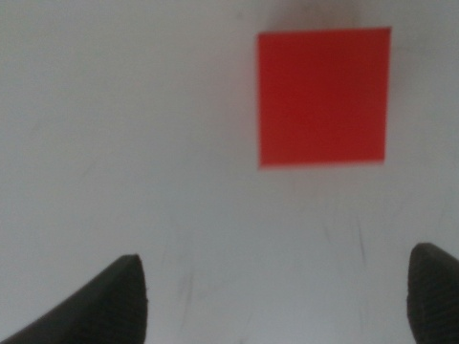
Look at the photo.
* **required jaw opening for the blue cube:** no blue cube visible
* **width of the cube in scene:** 5.0 cm
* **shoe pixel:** not in this picture
